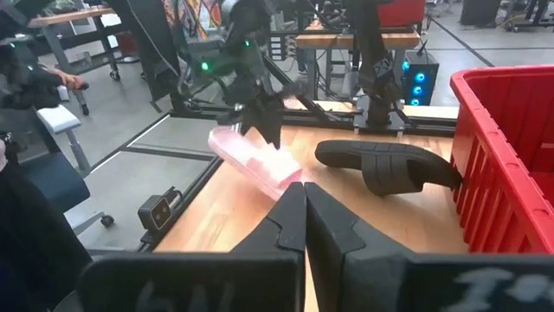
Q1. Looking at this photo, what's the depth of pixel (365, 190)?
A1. approx. 554 millimeters

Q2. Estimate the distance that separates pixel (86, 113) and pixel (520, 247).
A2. approx. 4140 millimeters

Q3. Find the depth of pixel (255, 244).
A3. approx. 61 millimeters

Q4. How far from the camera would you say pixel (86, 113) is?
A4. approx. 3434 millimeters

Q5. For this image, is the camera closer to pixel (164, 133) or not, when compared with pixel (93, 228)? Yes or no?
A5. no

